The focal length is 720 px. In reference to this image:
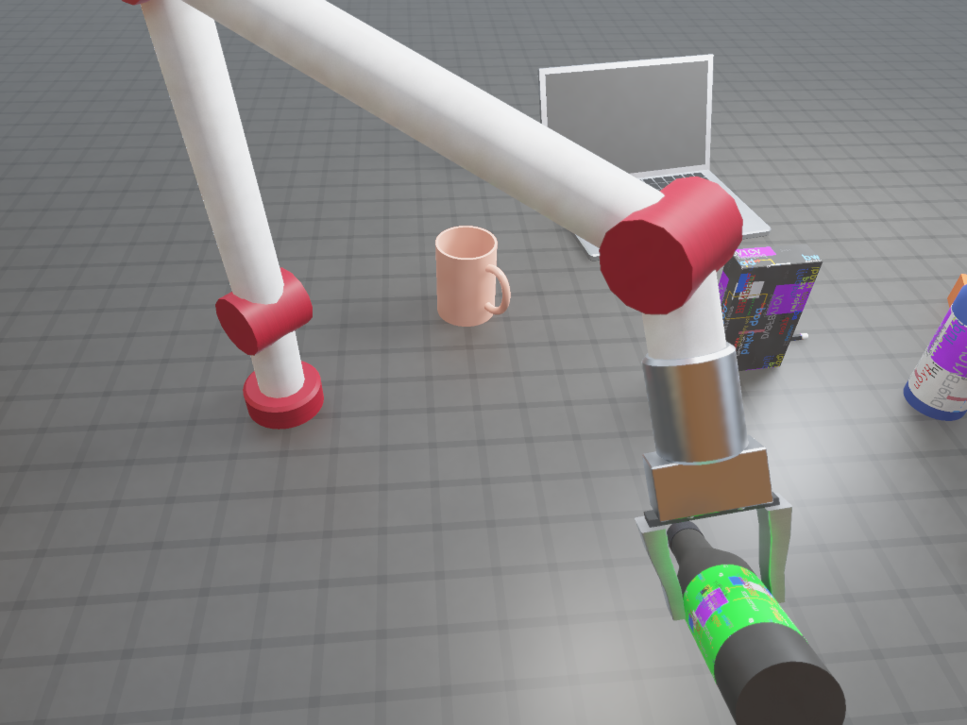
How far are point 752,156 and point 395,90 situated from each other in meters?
1.037

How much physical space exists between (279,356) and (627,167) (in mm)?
729

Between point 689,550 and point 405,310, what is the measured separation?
0.532 meters

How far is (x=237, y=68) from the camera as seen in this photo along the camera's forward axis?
1.588 m

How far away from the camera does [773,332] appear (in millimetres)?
852

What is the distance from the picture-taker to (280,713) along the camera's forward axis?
0.576 m

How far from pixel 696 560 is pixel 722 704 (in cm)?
16.0

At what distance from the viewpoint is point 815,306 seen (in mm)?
991

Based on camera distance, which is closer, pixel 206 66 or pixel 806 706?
pixel 806 706

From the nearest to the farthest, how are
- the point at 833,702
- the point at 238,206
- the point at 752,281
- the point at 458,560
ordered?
1. the point at 833,702
2. the point at 238,206
3. the point at 458,560
4. the point at 752,281

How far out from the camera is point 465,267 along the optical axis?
0.878 m

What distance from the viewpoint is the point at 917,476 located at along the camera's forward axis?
0.771 metres

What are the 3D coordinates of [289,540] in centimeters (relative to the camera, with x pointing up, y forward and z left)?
(-17.2, 69.5, 18.8)

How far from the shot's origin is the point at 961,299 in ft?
2.503

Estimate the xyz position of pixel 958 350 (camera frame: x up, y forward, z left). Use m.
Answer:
(0.013, 0.778, -0.515)

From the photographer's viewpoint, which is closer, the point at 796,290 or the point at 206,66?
the point at 206,66

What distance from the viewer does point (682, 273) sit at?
426mm
